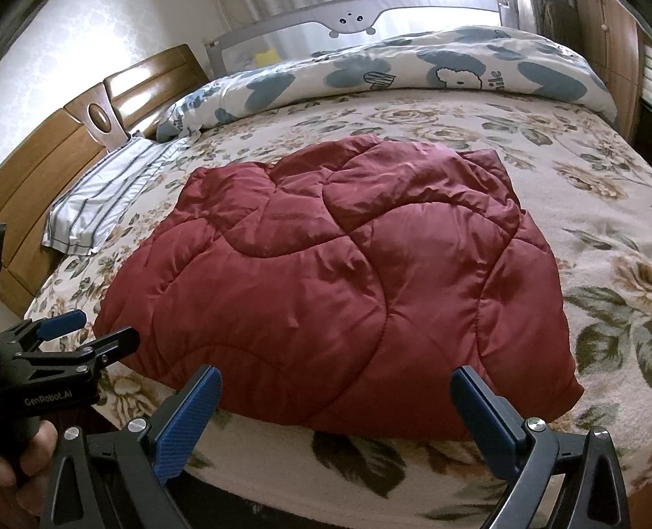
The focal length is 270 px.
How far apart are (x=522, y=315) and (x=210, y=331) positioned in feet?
0.701

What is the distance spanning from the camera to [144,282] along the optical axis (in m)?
0.243

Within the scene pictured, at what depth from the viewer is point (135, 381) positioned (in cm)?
26.8

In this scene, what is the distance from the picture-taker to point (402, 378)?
141 millimetres

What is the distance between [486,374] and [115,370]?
0.436 m

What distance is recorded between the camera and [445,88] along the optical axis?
69.9 cm

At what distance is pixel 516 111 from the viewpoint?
52.5cm

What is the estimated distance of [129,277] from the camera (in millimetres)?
264

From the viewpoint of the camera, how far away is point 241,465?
191mm

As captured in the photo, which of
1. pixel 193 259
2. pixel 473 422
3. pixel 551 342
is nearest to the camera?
pixel 473 422

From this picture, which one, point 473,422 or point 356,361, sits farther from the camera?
point 356,361

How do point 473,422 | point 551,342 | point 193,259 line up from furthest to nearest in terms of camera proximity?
point 193,259, point 551,342, point 473,422

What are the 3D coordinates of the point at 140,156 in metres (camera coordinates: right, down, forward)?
(-0.805, -0.489, 0.927)

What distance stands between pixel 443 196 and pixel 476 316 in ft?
0.344

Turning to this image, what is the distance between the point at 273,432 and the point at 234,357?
89mm

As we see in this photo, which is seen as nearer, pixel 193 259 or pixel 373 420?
pixel 373 420

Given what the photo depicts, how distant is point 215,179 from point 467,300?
0.331 m

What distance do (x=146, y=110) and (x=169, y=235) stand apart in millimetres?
1346

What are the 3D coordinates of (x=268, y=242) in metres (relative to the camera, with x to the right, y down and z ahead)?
(-0.045, -0.018, 0.211)

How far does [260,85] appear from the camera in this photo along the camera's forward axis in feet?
2.841

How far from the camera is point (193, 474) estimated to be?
197 millimetres

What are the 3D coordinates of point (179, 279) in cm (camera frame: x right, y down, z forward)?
(-13.4, 1.2, 22.4)

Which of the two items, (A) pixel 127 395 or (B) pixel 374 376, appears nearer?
(B) pixel 374 376
